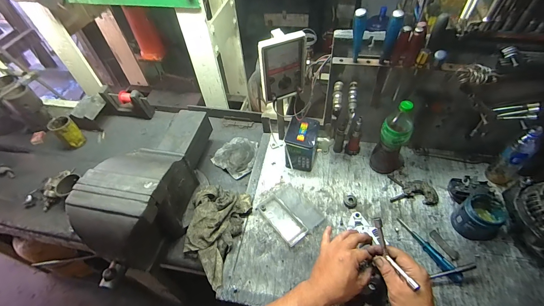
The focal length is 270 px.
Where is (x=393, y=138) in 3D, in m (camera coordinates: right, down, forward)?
(0.343, -0.041, 0.757)

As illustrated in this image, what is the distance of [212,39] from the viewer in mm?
1032

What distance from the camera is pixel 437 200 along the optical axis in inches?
32.22

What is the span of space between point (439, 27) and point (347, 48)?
0.206m

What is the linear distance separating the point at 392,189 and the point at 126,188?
76.2 cm

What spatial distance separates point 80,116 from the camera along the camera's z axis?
3.598ft

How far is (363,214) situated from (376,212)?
0.129 ft

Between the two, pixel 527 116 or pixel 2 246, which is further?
pixel 2 246

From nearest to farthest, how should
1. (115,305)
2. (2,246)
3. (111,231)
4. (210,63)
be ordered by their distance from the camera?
1. (111,231)
2. (210,63)
3. (2,246)
4. (115,305)

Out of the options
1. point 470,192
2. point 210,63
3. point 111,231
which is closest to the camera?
point 111,231

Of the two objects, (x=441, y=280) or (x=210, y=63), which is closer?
(x=441, y=280)

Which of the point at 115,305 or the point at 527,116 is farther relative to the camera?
the point at 115,305

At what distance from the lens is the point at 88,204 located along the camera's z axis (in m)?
0.614

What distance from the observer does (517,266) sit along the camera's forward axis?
2.255 ft

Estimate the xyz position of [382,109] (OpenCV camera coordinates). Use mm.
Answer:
(347, -139, 849)

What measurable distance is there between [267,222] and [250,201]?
91mm

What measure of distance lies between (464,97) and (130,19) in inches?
49.80

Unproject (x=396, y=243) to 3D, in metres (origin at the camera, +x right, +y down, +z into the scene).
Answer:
(0.346, 0.253, 0.748)

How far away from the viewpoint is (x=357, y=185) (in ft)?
2.880

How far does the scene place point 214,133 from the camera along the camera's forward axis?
3.633ft

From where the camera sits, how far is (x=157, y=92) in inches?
64.12

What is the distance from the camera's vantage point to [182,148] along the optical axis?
0.855 meters

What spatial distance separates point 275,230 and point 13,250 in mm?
1312
